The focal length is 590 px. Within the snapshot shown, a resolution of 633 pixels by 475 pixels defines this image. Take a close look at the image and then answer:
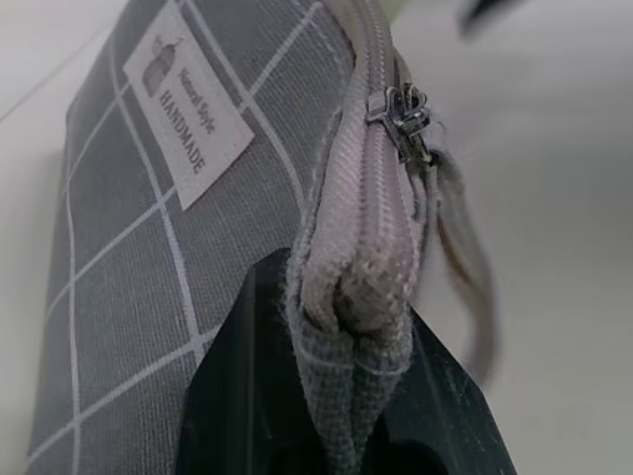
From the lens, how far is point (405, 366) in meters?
0.065

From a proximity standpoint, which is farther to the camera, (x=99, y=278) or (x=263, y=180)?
(x=99, y=278)

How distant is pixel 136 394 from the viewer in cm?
11.7

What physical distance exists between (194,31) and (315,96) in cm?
6.2

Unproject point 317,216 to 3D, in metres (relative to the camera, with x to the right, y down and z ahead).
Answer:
(0.000, -0.003, 0.068)

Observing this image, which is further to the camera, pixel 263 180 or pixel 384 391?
pixel 263 180

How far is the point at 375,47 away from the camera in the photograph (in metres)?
0.096

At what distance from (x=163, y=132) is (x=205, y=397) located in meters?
0.104

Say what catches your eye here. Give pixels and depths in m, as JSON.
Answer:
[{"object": "flat grey grid-lined fabric pouch", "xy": [152, 230], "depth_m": 0.140}]

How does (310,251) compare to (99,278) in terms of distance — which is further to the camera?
(99,278)

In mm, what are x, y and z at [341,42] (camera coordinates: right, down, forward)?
(4, -35, 106)

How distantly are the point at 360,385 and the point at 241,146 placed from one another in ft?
0.248

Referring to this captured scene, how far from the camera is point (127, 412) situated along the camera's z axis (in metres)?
0.117

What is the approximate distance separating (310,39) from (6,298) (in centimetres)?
12.8

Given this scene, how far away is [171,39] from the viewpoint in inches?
6.41

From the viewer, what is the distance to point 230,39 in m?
0.139

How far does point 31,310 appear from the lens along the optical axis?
168 mm

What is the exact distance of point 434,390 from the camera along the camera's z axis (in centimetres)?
6.5
